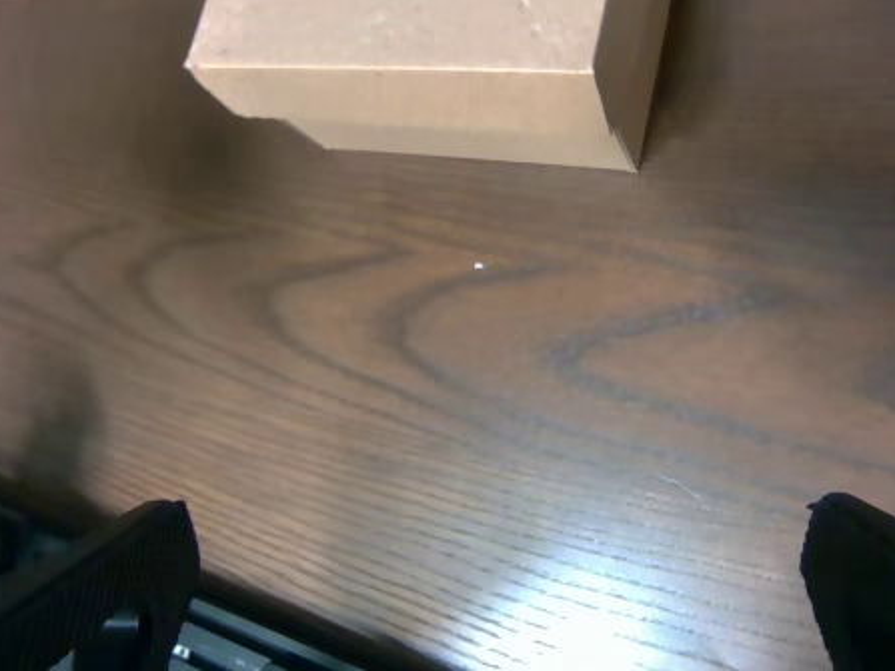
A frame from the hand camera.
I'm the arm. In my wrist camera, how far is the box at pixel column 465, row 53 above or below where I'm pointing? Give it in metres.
up 0.057 metres
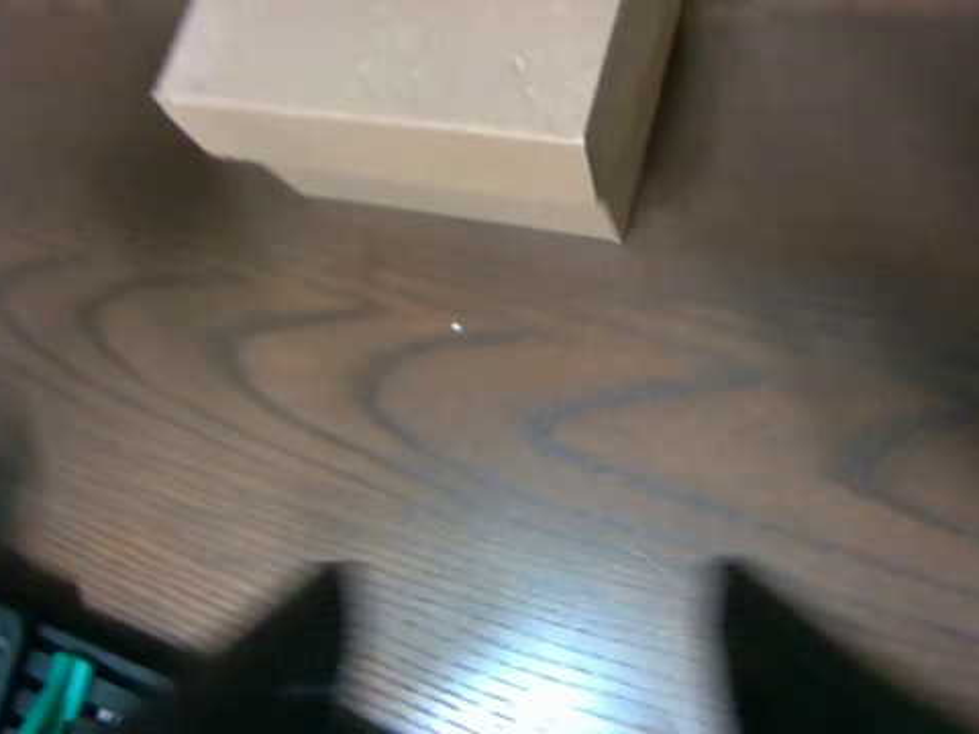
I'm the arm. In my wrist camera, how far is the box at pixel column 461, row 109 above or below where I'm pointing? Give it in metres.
up 0.056 metres
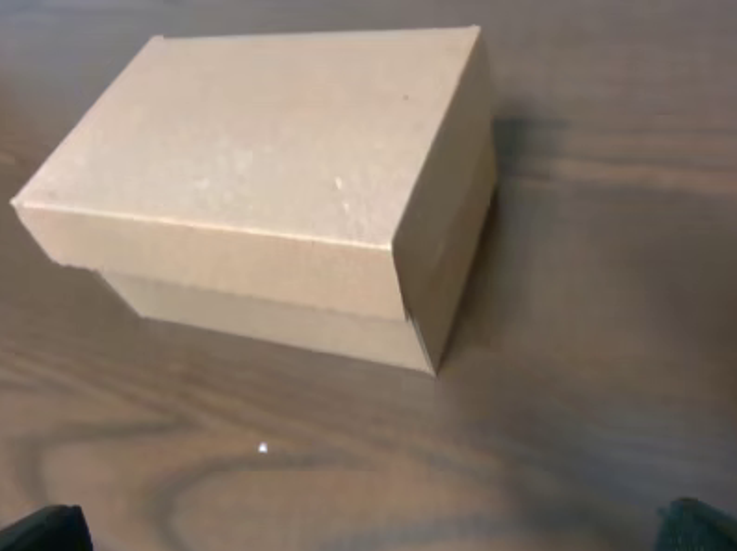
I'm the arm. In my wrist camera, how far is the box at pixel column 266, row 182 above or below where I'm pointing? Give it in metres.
up 0.023 metres
